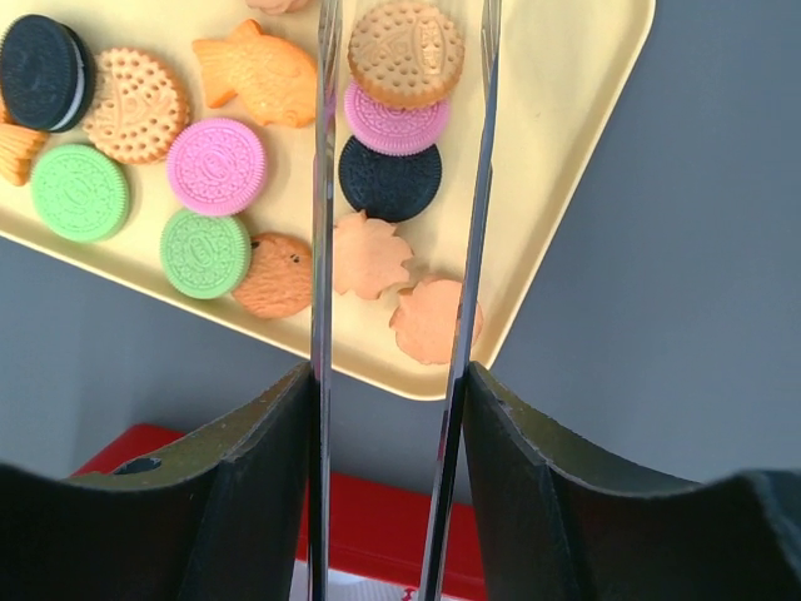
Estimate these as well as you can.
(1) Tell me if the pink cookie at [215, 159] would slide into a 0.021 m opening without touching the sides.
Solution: No.
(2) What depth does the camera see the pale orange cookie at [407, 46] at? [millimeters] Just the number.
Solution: 198
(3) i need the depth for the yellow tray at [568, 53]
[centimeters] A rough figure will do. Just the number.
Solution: 22
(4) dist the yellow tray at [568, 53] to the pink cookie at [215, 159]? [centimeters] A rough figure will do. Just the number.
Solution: 16
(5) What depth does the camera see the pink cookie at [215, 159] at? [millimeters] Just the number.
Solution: 216
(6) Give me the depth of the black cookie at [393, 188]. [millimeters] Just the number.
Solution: 219
